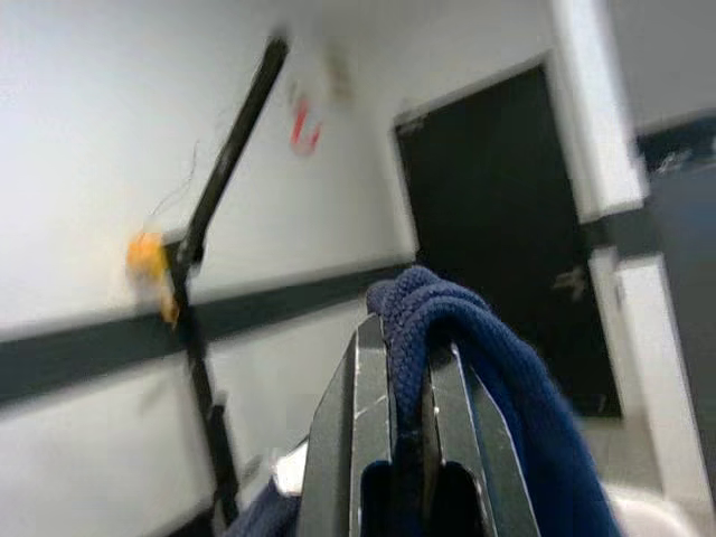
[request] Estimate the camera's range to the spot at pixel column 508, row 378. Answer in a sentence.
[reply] From the lens, the spot at pixel column 508, row 378 is about 8.8 cm away.
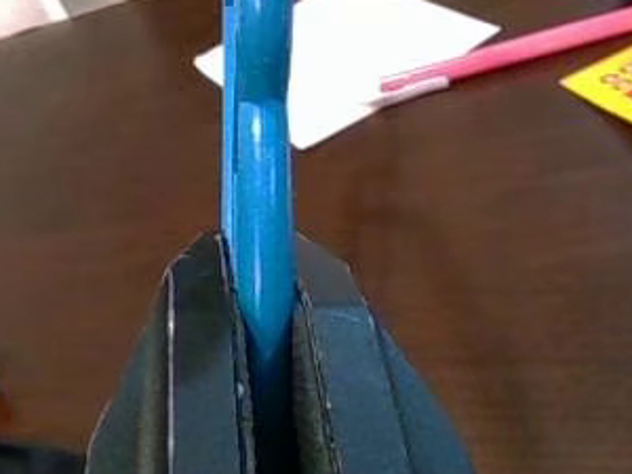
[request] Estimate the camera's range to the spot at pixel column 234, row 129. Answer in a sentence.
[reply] From the lens, the spot at pixel column 234, row 129 is about 9.0 cm away.
